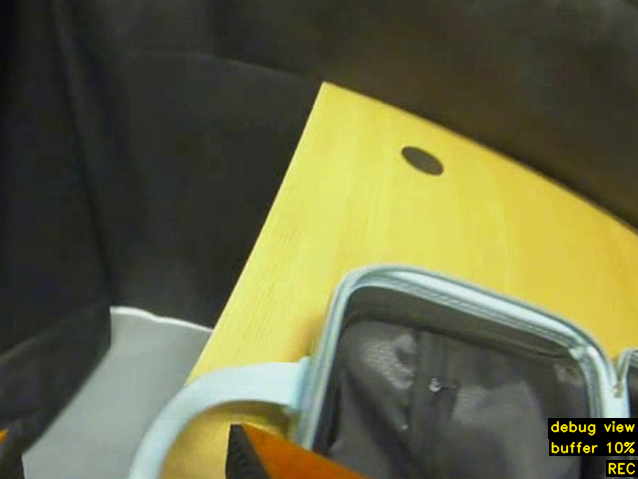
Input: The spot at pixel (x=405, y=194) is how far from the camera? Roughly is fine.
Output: 470 millimeters
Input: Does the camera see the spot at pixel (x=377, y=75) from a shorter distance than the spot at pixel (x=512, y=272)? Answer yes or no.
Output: no
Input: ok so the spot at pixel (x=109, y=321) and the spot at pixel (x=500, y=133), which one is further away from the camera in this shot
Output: the spot at pixel (x=109, y=321)
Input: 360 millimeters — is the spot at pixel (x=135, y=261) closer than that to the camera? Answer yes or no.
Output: no
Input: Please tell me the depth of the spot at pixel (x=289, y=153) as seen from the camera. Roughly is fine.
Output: 643 millimeters
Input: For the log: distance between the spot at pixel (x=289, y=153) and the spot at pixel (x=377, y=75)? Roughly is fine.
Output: 178 millimeters
